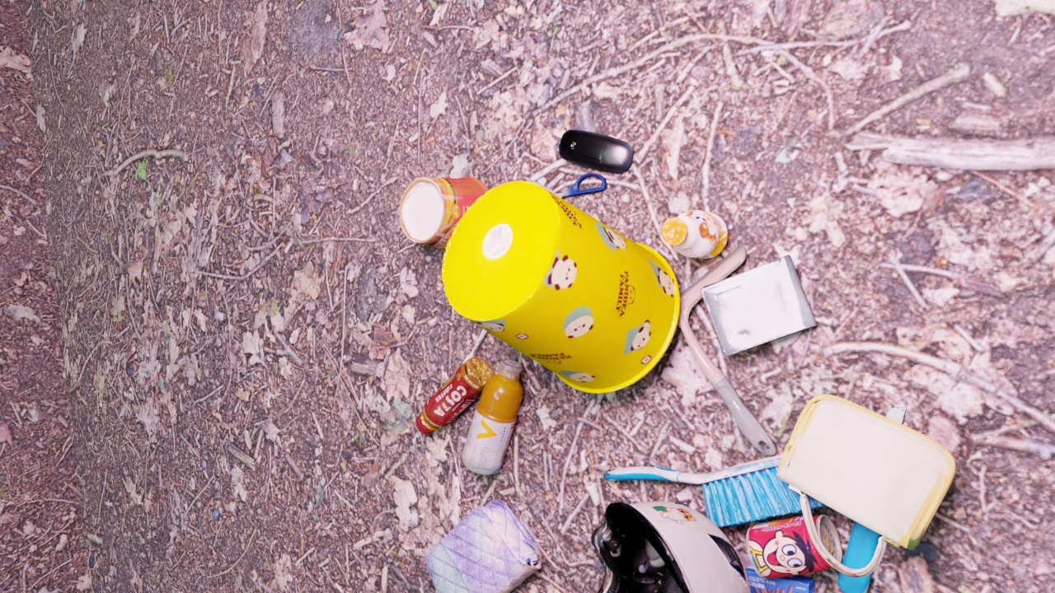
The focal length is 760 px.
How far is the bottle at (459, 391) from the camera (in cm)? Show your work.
Edges: (487, 362), (421, 432)
True size: about 16.4 cm
Size in pixels = sqrt((487 - 421)^2 + (432 - 362)^2) = 96 px
Distance = focal length * true size / size in pixels = 760 * 16.4 / 96 = 129.8 cm
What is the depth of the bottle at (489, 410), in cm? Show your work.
Edges: (512, 360), (477, 473)
True size: about 19.1 cm
Size in pixels = sqrt((512 - 477)^2 + (473 - 360)^2) = 118 px
Distance = focal length * true size / size in pixels = 760 * 19.1 / 118 = 123.0 cm
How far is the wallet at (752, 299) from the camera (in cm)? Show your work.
Edges: (712, 324), (803, 290)
True size: about 12.4 cm
Size in pixels = sqrt((803 - 712)^2 + (324 - 290)^2) = 97 px
Distance = focal length * true size / size in pixels = 760 * 12.4 / 97 = 97.2 cm
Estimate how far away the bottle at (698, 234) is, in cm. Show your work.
Edges: (660, 234), (728, 234)
True size: about 8.9 cm
Size in pixels = 728 - 660 = 68 px
Distance = focal length * true size / size in pixels = 760 * 8.9 / 68 = 99.5 cm
